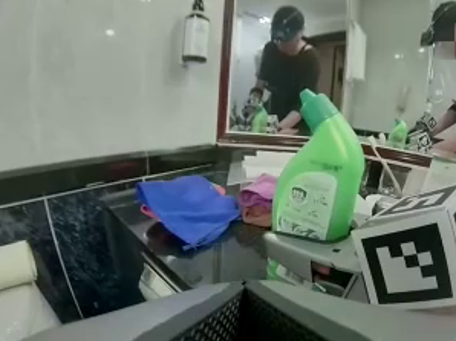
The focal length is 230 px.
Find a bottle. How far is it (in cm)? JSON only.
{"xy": [319, 175], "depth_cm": 20.9}
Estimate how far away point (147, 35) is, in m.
0.473
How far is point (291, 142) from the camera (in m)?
0.703
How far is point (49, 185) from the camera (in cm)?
38.8
